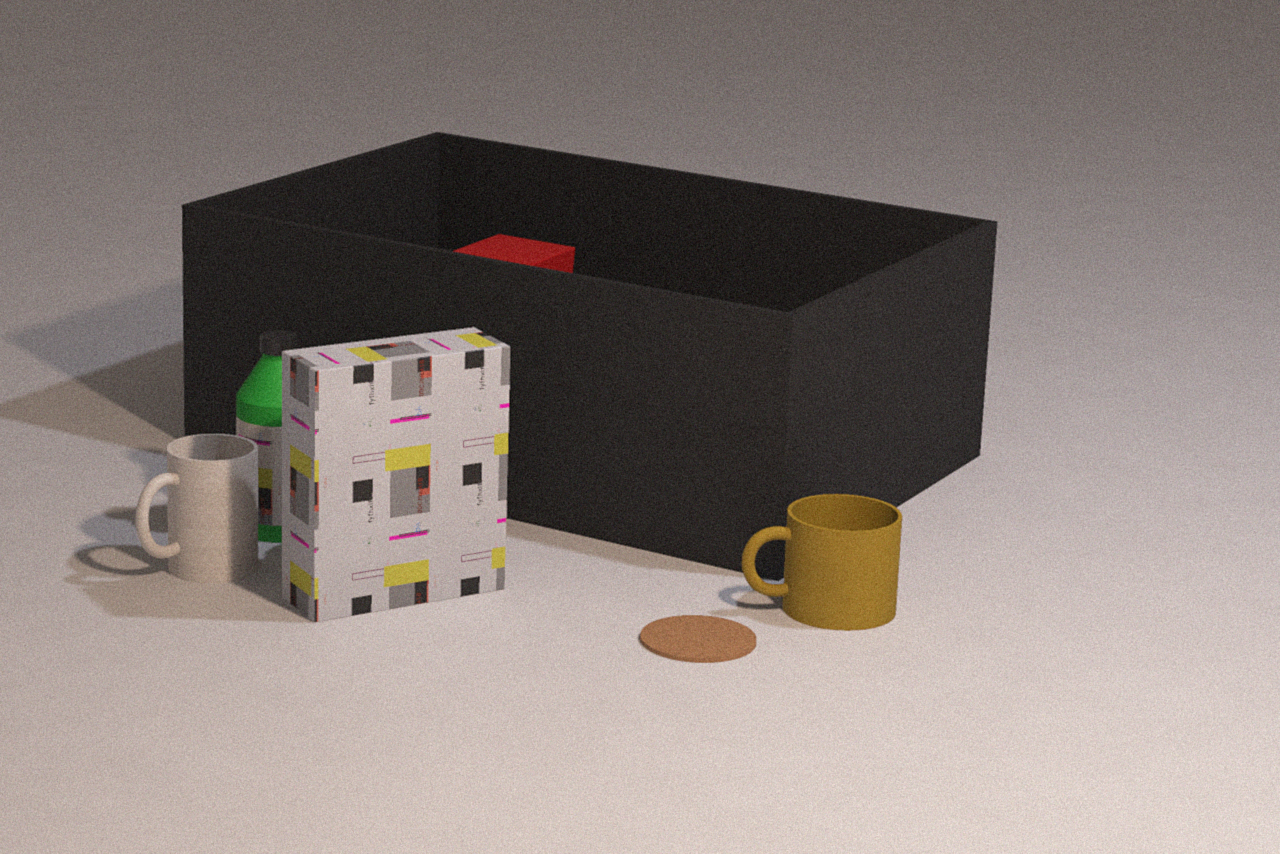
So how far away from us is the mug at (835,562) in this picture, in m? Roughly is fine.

approximately 2.2 m

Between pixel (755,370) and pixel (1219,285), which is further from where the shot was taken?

pixel (1219,285)

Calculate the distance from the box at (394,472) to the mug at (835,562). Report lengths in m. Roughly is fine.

approximately 0.3 m

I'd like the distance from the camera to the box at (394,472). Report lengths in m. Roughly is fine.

approximately 2.2 m

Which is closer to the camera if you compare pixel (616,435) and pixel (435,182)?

pixel (616,435)

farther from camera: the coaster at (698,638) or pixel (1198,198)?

pixel (1198,198)

